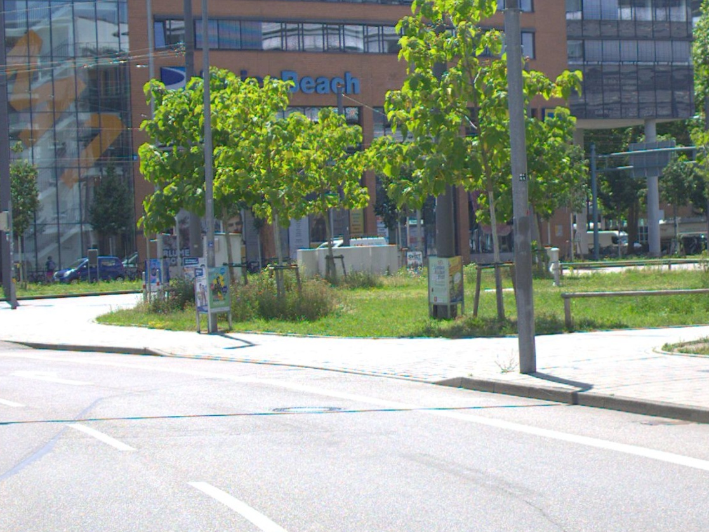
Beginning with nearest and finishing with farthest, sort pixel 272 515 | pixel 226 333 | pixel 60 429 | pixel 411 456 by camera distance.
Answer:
pixel 272 515 → pixel 411 456 → pixel 60 429 → pixel 226 333

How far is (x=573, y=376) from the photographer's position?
25367mm

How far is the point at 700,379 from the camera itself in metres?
23.9

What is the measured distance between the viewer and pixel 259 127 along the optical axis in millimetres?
46613

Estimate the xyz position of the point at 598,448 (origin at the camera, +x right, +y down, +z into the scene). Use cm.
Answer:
(200, 149, 1778)

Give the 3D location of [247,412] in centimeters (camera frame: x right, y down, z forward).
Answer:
(-111, 151, 2248)

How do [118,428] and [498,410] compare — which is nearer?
[118,428]

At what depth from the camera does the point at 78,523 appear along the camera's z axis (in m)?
13.0

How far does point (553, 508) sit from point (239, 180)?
3371 centimetres

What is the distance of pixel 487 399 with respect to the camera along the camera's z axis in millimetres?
24440

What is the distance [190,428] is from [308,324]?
2187 centimetres

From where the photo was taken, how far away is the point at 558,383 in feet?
80.7

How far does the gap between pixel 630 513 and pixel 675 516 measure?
0.27 metres

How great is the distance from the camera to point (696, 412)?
20150mm

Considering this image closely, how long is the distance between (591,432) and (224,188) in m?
32.8

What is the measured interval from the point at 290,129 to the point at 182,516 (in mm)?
39259

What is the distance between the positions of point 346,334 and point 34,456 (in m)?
21.4

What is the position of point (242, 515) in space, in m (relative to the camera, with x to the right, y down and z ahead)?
(-0.69, 1.52, 13.34)

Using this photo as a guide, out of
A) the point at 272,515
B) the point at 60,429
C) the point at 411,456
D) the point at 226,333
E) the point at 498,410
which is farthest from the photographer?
the point at 226,333

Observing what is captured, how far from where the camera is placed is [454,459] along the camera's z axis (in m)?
17.1

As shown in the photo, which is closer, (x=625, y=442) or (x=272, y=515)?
(x=272, y=515)

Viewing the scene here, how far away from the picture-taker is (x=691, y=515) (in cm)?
1304
